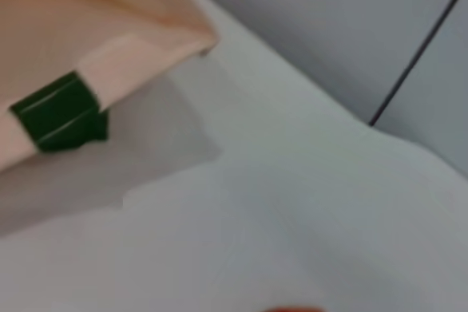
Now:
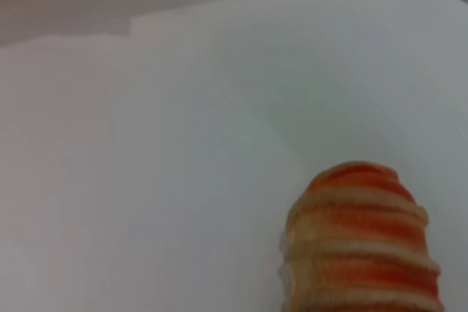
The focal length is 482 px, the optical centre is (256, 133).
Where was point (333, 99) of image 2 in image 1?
[295, 237]
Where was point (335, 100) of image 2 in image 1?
[297, 238]
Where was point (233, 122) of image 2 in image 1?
[209, 270]
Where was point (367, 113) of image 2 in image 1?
[326, 247]
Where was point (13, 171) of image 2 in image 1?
out of view
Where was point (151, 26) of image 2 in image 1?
[135, 194]
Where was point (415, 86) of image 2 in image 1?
[365, 217]
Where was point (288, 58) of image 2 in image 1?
[253, 206]
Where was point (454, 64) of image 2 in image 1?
[396, 193]
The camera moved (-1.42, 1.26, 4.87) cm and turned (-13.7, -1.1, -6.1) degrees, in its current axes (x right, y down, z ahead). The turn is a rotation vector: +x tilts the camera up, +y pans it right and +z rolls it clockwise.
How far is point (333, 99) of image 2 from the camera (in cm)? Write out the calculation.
Match in image 1: (295, 237)
Lens distortion: small
Corrected for the turn = (295, 237) rotated by (13.7, 1.1, 6.1) degrees = (298, 124)
Shift in x = 298 - 333 = -35 px
Pixels from centre = 298 - 256 = 42 px
Depth = (focal length · move right - pixels from centre · move ahead) / shift = (482 · (-1.42) - 42 · 4.87) / (-35) = (-684.44 - 204.54) / (-35) = -888.98 / (-35) = 25.4 cm
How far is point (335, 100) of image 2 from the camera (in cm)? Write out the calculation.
Match in image 1: (297, 238)
Lens distortion: small
Corrected for the turn = (297, 238) rotated by (13.7, 1.1, 6.1) degrees = (300, 126)
Shift in x = 300 - 335 = -35 px
Pixels from centre = 300 - 256 = 44 px
Depth = (focal length · move right - pixels from centre · move ahead) / shift = (482 · (-1.42) - 44 · 4.87) / (-35) = (-684.44 - 214.28) / (-35) = -898.72 / (-35) = 25.7 cm
